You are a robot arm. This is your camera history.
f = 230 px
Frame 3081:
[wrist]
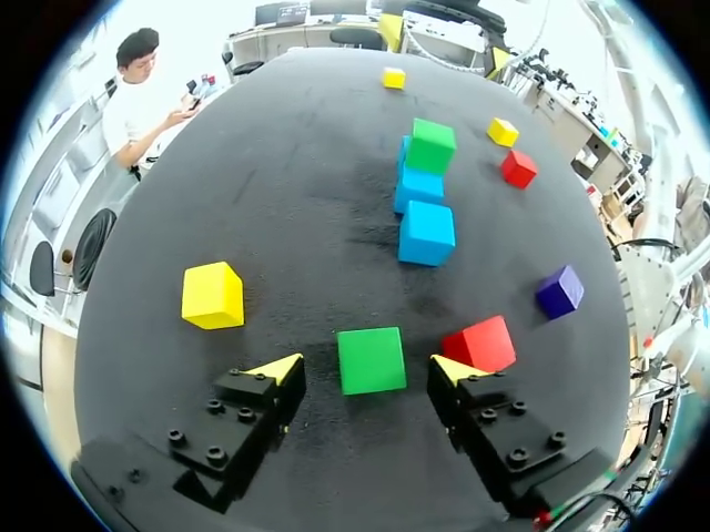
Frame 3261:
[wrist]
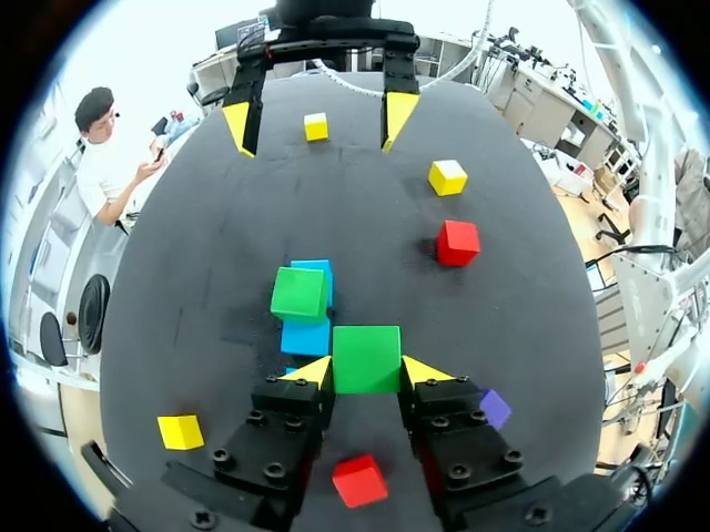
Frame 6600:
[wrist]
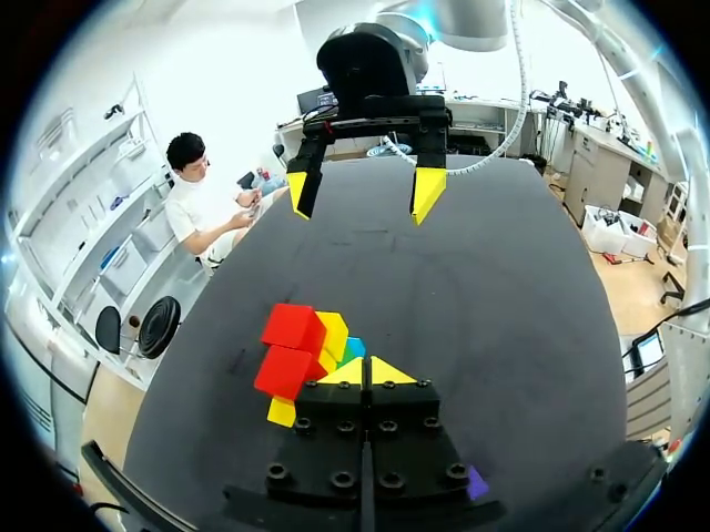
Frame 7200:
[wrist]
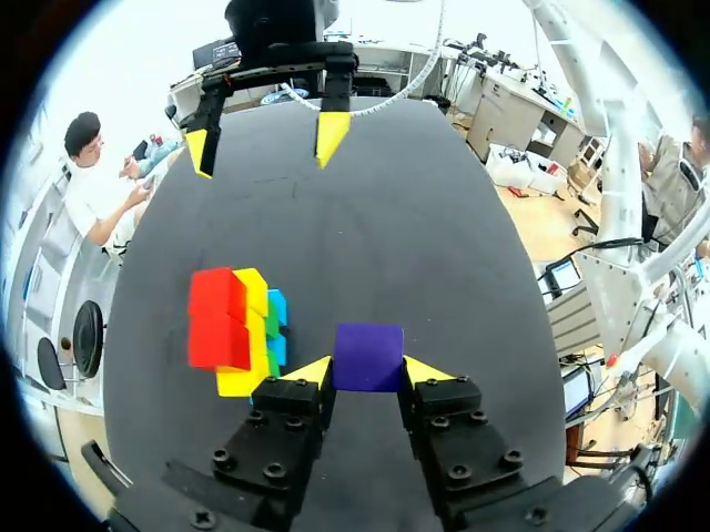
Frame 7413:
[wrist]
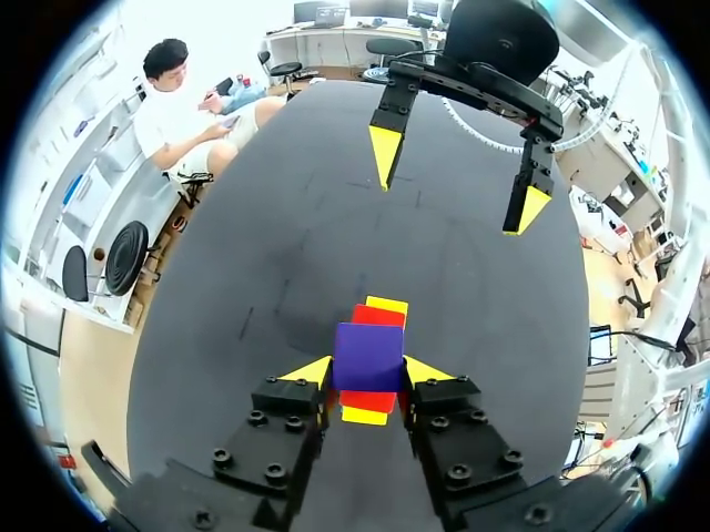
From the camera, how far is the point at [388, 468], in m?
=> 0.186
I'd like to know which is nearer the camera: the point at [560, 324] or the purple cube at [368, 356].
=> purple cube at [368, 356]
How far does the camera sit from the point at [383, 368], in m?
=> 0.098
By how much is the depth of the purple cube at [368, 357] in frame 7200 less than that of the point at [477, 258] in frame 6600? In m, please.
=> 0.202
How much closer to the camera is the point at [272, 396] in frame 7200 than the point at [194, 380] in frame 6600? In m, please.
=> 0.177
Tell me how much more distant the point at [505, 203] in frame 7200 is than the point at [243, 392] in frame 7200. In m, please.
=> 1.350
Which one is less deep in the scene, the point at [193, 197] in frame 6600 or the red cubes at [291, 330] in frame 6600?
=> red cubes at [291, 330] in frame 6600
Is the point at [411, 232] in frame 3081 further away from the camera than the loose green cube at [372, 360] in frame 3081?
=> yes
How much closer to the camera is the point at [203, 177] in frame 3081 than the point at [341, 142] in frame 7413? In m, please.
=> 0.187
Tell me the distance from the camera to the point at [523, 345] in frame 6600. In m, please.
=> 0.203
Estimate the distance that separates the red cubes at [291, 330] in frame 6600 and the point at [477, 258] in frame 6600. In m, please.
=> 0.267
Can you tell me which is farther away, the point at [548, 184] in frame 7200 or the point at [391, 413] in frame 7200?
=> point at [548, 184] in frame 7200
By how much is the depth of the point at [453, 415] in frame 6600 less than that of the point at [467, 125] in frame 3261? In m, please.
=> 0.154
